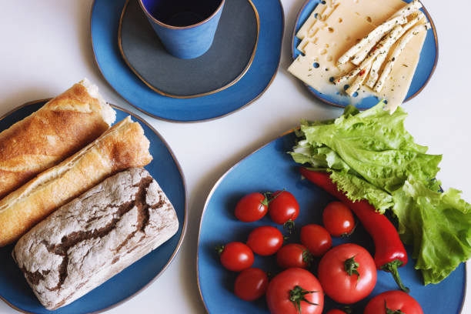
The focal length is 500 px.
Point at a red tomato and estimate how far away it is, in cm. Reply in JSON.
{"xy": [348, 278], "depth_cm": 51.9}
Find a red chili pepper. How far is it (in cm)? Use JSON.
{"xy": [372, 225], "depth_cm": 55.3}
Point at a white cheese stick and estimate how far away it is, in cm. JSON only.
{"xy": [385, 55], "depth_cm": 60.5}
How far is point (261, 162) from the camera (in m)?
0.573
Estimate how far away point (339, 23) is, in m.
0.614
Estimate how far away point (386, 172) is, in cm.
56.8
